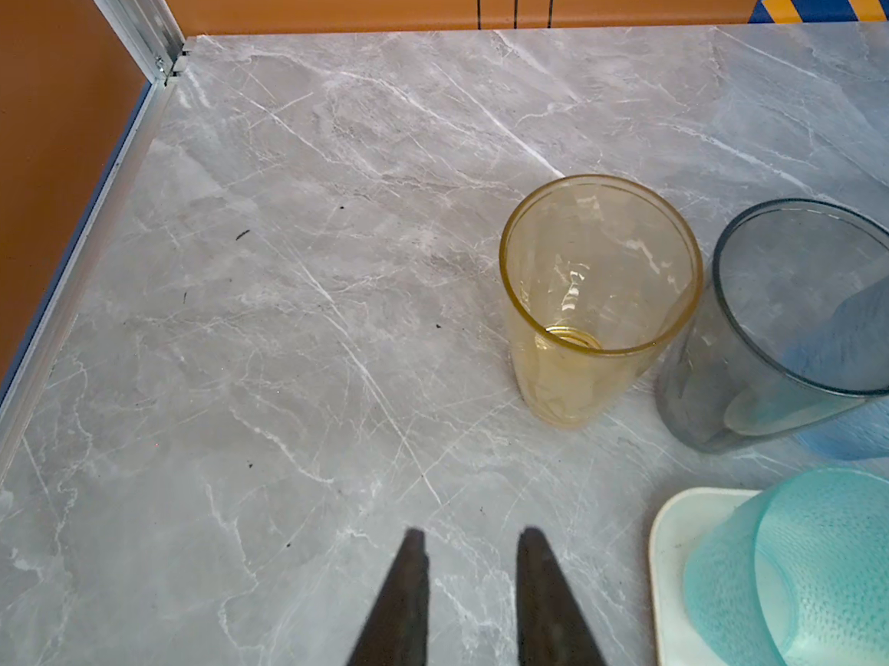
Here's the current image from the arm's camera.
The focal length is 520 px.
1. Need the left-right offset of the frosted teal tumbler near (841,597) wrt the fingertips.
167 mm right
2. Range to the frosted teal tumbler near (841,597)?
231 mm
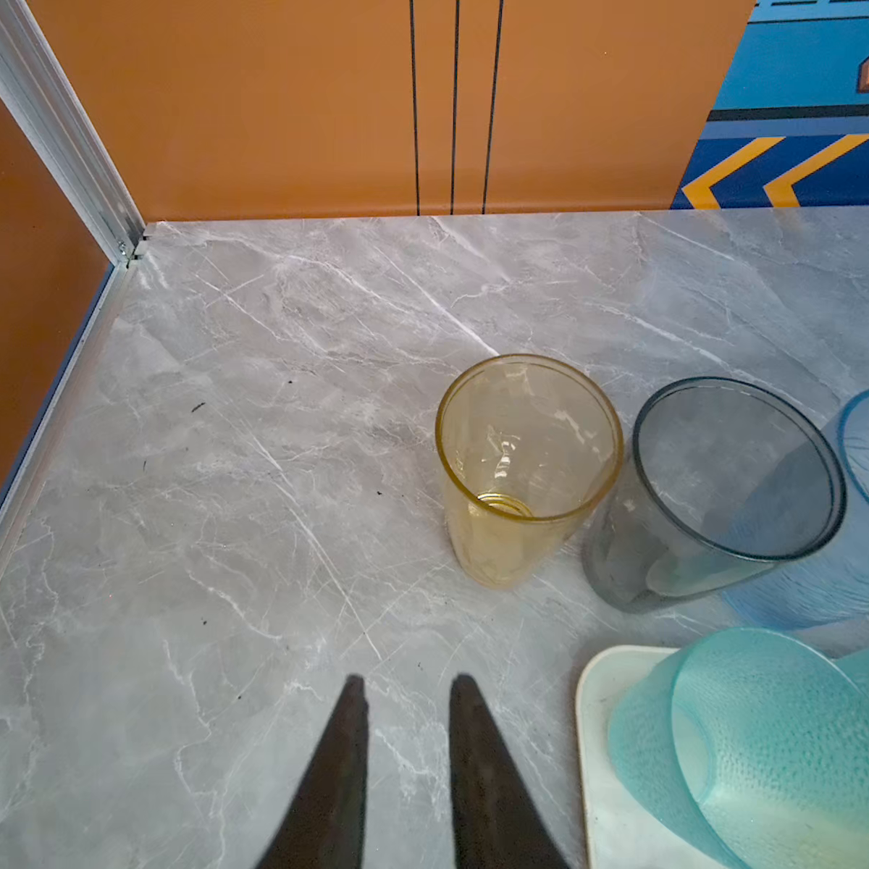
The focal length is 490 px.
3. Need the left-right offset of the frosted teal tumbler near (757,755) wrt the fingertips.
167 mm right
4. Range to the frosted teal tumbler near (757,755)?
231 mm
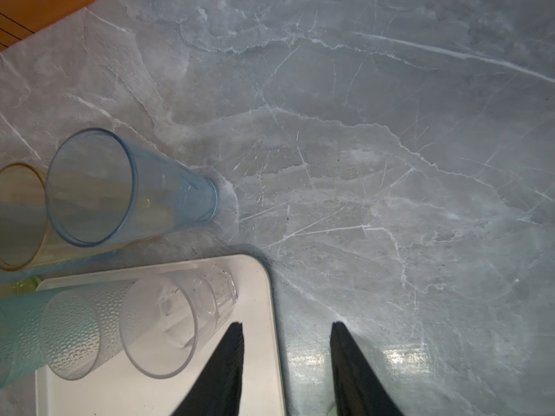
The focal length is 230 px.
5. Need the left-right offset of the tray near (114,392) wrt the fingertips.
240 mm left
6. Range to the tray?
322 mm
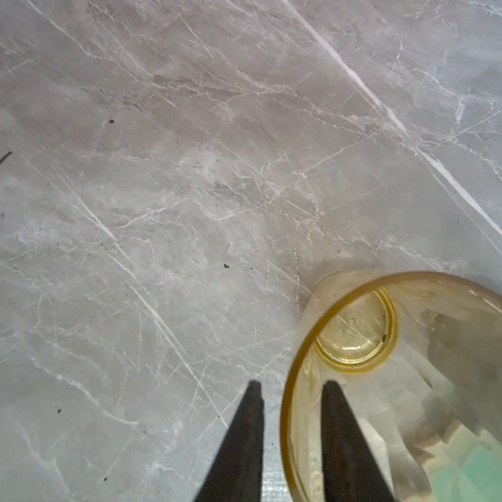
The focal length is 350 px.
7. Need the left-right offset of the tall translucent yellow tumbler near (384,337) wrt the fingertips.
63 mm right
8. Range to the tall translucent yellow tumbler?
235 mm
